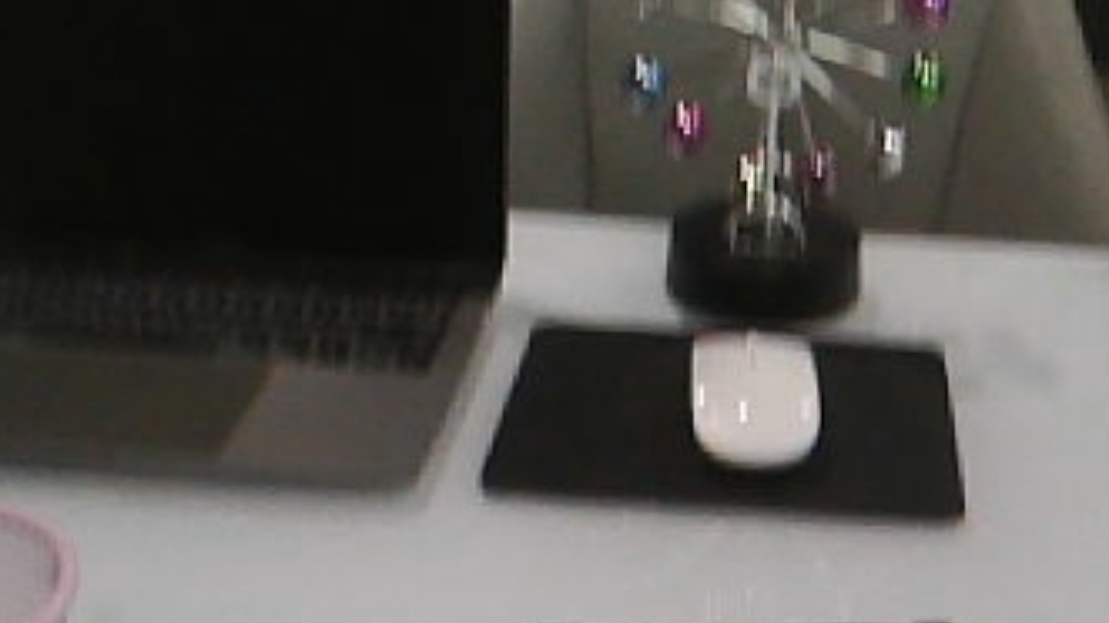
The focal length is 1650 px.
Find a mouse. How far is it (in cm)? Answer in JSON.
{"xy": [755, 380], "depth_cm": 74.8}
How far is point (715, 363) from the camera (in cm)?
76.1
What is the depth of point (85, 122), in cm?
86.4
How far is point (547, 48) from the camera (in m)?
1.08
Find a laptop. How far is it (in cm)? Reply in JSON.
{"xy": [219, 55], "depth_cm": 85.0}
